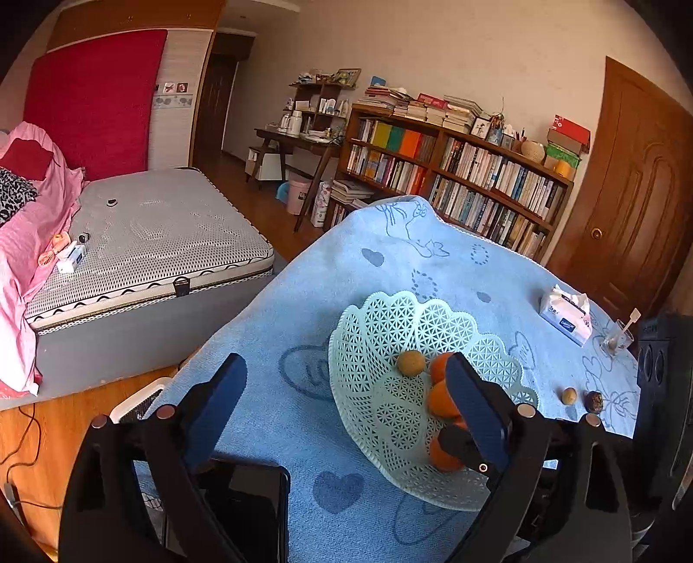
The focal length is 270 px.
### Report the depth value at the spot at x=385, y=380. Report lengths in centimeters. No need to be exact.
23cm

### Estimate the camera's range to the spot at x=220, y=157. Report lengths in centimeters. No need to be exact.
398cm

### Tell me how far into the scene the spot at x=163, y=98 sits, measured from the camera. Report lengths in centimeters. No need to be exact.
203cm

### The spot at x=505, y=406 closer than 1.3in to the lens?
No

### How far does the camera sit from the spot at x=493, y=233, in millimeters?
1324mm

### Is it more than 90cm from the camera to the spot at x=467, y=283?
No

